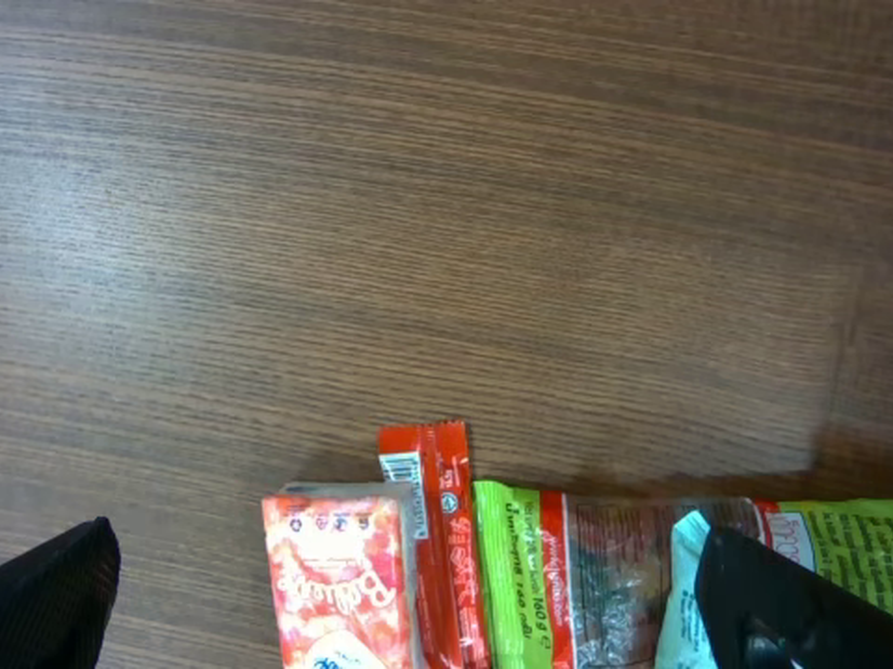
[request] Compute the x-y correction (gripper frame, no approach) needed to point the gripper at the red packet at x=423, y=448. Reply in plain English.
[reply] The sideways and vertical offset from the gripper's axis to the red packet at x=423, y=448 is 5 mm to the right and 68 mm down.
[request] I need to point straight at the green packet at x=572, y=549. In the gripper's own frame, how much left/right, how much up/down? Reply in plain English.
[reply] The alignment correction needed for the green packet at x=572, y=549 in the gripper's own frame is 58 mm to the right and 89 mm down.
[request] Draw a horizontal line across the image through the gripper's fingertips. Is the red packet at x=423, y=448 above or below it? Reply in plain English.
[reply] In the image, the red packet at x=423, y=448 is above the gripper's fingertips.
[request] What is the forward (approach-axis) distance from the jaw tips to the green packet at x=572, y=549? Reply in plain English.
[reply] The approach-axis offset between the TCP and the green packet at x=572, y=549 is 92 mm.
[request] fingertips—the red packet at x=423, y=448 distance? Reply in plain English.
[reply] Measured at the fingertips, my distance to the red packet at x=423, y=448 is 142 mm.
